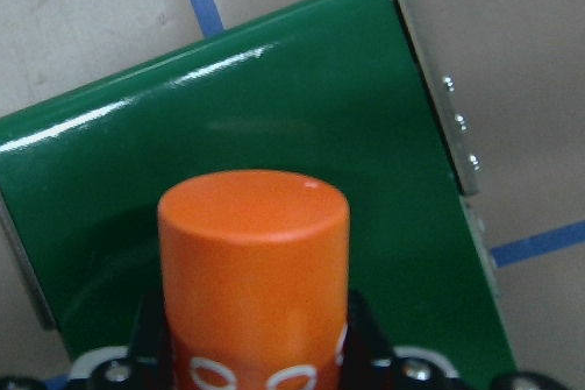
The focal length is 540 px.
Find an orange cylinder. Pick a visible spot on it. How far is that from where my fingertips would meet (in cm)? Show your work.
Where the fingertips would meet: pixel (257, 313), depth ≈ 16.0 cm
Orange cylinder: pixel (255, 239), depth ≈ 11.7 cm
Ahead = object depth − fingertip depth = 11.7 − 16.0 = -4.3 cm
Right of the fingertips ≈ -0.4 cm
Down from the fingertips ≈ -3.2 cm
Distance = √(ahead² + right² + down²) = √((-4.3)² + (-0.4)² + (-3.2)²) = 5.4 cm
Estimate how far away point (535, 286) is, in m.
0.252
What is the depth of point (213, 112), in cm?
18.2
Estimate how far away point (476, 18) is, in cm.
23.7
